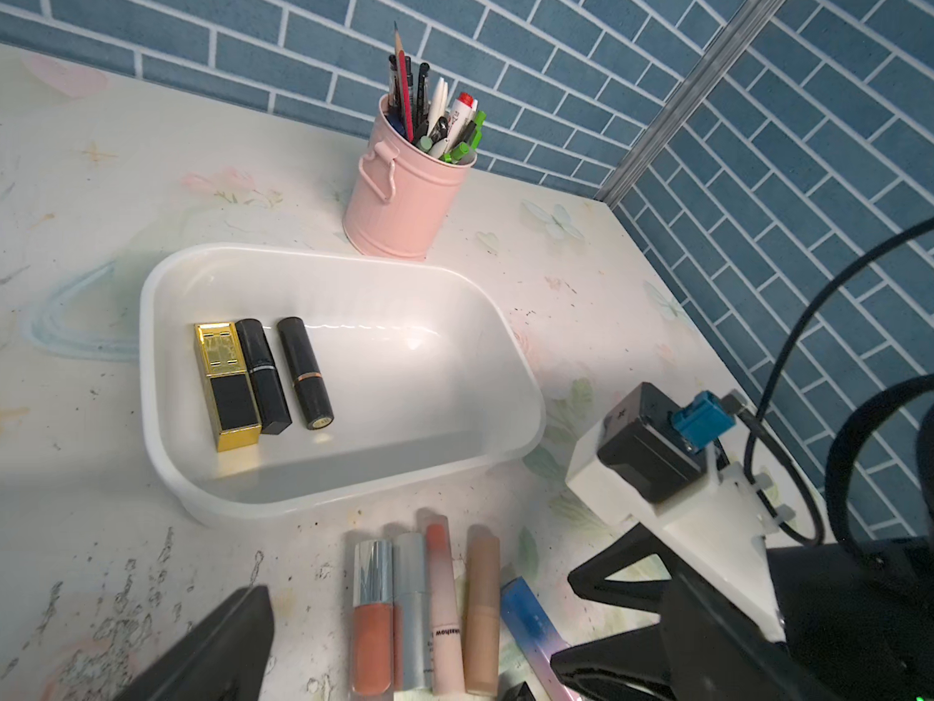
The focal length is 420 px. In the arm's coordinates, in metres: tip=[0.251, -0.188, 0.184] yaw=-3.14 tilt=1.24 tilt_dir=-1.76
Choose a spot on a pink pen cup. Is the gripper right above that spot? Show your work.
Pink pen cup: at (404, 204)
Where the gripper would land: (296, 679)
Gap right in the picture ≈ -0.002 m
Gap up in the picture ≈ 0.314 m
Picture right, in the arm's axes = (cos(yaw), sin(yaw)) = (cos(-3.14), sin(-3.14)) = (-1.000, -0.002)
Picture up, in the arm's axes = (-sin(yaw), cos(yaw)) = (0.002, -1.000)
Move = gap right × picture right + gap up × picture up = -0.002 × (-1.000, -0.002) + 0.314 × (0.002, -1.000) = (0.003, -0.314) m
Goal = tip + move = (0.251, -0.188) + (0.003, -0.314) = (0.254, -0.502) m
Length of the move = √(0.003² + (-0.314)²) = 0.314 m
Lined up (within 0.02 m)? 0.314 ≥ 0.02, so no
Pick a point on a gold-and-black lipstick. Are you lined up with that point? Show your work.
Gold-and-black lipstick: at (227, 385)
Where the gripper would land: (296, 679)
Gap right in the picture ≈ -0.080 m
Gap up in the picture ≈ 0.129 m
Picture right, in the arm's axes = (cos(yaw), sin(yaw)) = (cos(-3.14), sin(-3.14)) = (-1.000, -0.002)
Picture up, in the arm's axes = (-sin(yaw), cos(yaw)) = (0.002, -1.000)
Move = gap right × picture right + gap up × picture up = -0.080 × (-1.000, -0.002) + 0.129 × (0.002, -1.000) = (0.080, -0.129) m
Goal = tip + move = (0.251, -0.188) + (0.080, -0.129) = (0.331, -0.317) m
Length of the move = √(0.080² + (-0.129)²) = 0.152 m
Lined up (within 0.02 m)? 0.152 ≥ 0.02, so no
